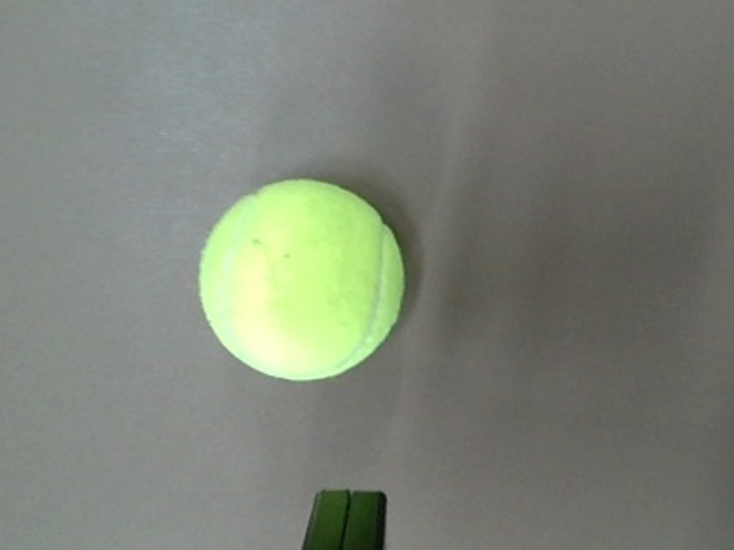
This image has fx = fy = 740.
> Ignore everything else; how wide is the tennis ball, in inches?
2.4 in
